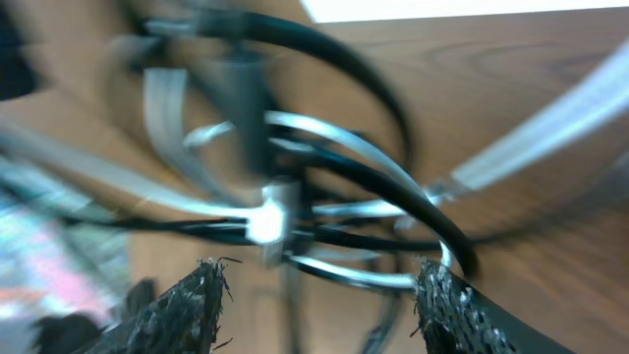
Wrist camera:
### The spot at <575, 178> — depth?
Roughly 11.7 inches

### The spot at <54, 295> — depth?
Roughly 35.3 inches

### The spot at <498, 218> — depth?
Roughly 12.4 inches

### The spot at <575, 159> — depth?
Roughly 12.0 inches

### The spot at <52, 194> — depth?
Roughly 31.6 inches

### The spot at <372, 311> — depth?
Roughly 13.1 inches

